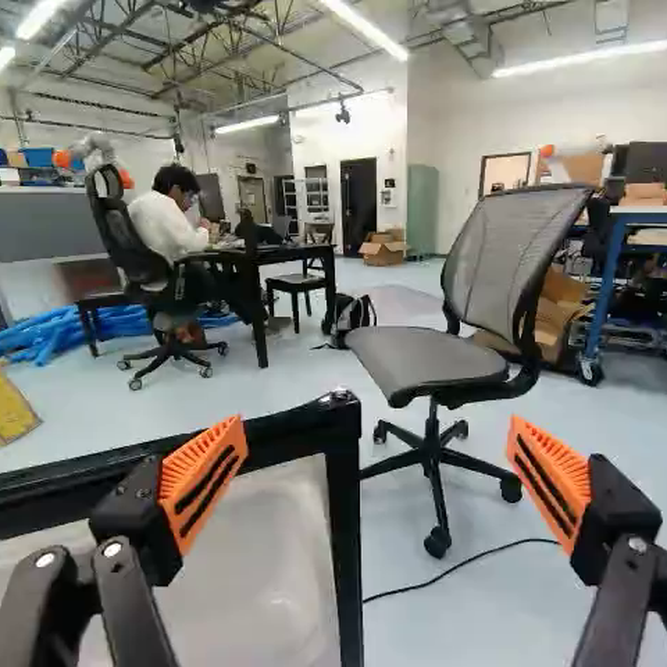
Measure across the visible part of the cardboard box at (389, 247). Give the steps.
Real span: about 83.8 cm
Opposite edges: (360, 253), (405, 244)
Span in pixels = sqrt((405 - 360)^2 + (253 - 244)^2) = 46 px
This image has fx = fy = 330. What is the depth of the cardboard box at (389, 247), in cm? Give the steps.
Depth = focal length * real span / span in pixels = 330 * 83.8 / 46 = 601.2 cm
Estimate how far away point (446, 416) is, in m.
1.68
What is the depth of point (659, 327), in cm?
183.5
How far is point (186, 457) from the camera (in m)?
0.14
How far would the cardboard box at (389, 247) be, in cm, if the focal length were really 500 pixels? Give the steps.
Depth = focal length * real span / span in pixels = 500 * 83.8 / 46 = 910.9 cm
